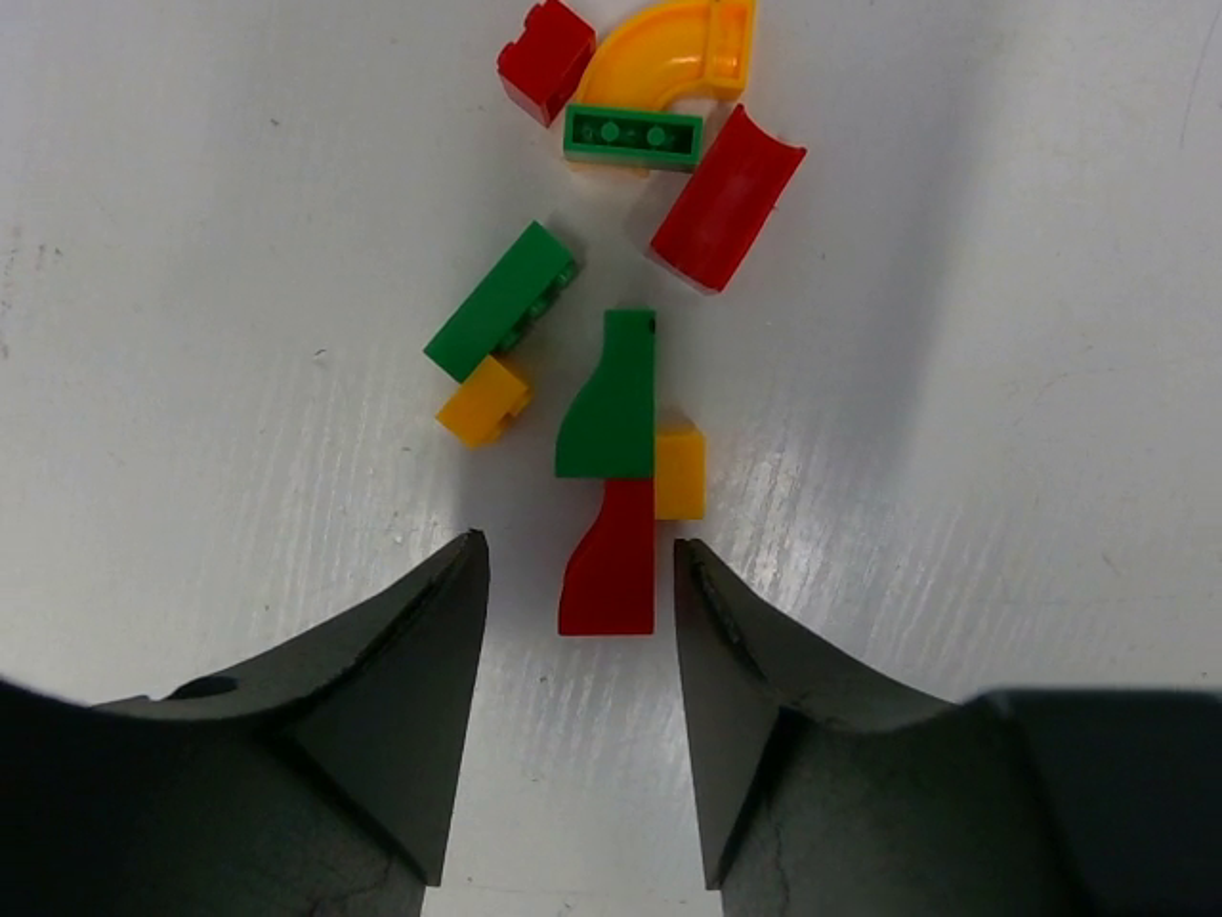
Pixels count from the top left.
Answer with the object that is smaller in real life, the green brick near (600, 134) or the green lego near (537, 268). The green brick.
Compared with 30 mm, is the red lego near (711, 228) wider? Answer yes or no. No.
Work out the camera-relative left/right, up/down and forward/back move that takes the red lego near (711, 228) to the spot where the green brick near (600, 134) is. Answer in millimeters. Left by 20 mm, then up by 15 mm, then back by 4 mm.
